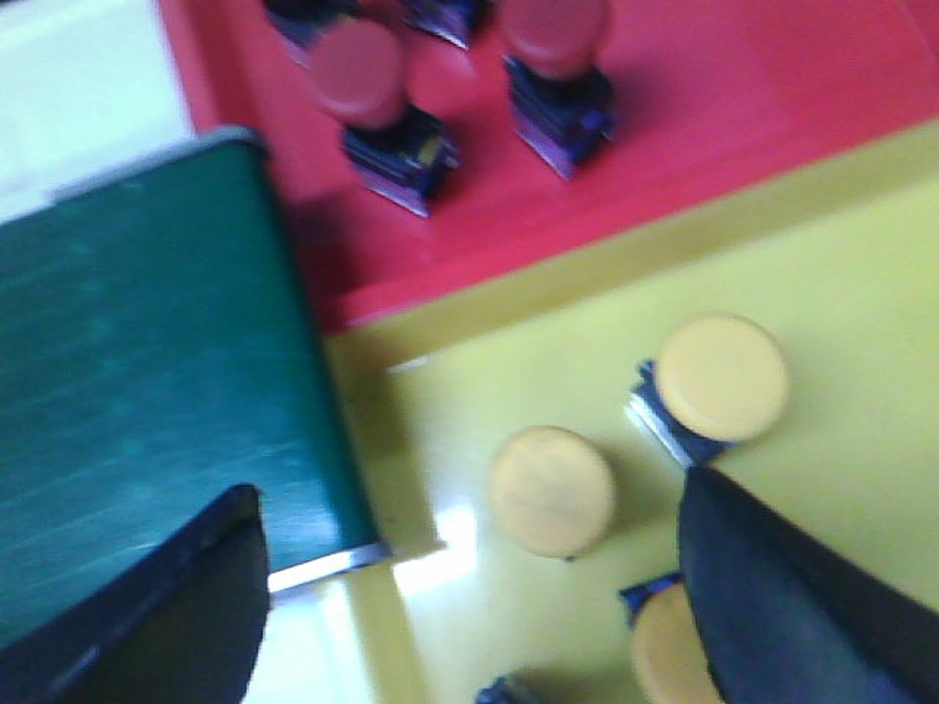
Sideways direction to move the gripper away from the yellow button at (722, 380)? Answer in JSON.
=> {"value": "left"}
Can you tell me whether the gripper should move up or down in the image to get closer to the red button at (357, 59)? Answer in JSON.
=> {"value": "up"}
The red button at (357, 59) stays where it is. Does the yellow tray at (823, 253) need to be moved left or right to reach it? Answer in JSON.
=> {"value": "left"}
